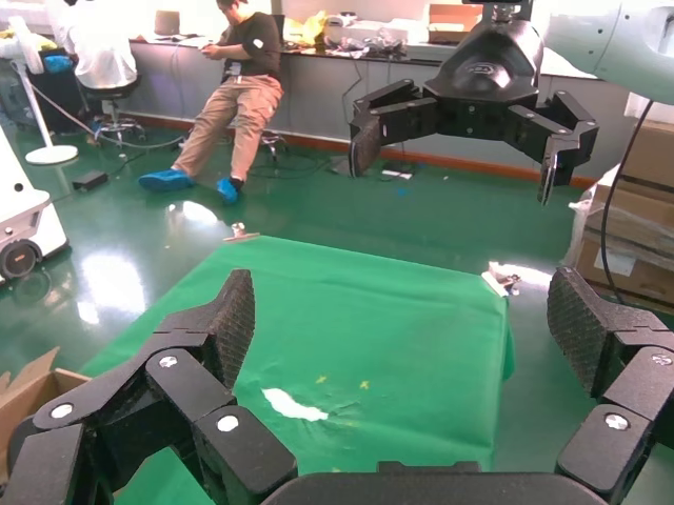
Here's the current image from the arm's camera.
- How far does the camera sit from the seated person at x=243, y=74?
A. 2.86 m
B. 1.87 m
- A. 2.86 m
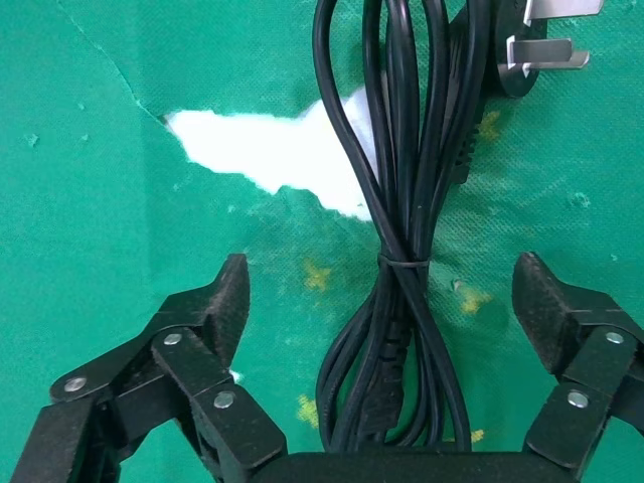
- How far does the camera sit from the pronged plug at x=531, y=49?
A. 0.12 m
B. 0.07 m
- A. 0.12 m
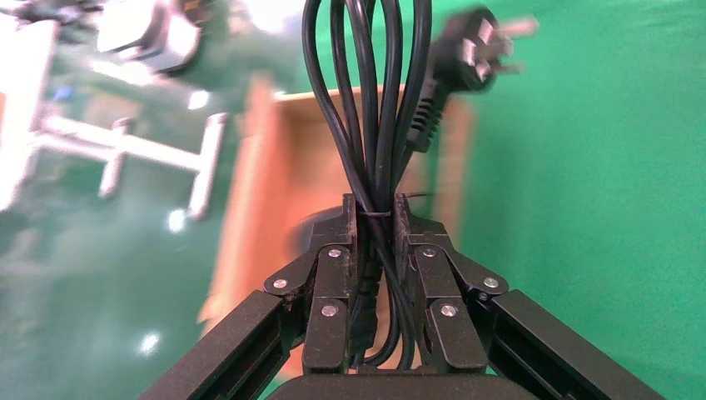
- How far does the camera sit from the point at x=492, y=167?
A. 0.29 m
B. 0.14 m
- A. 0.29 m
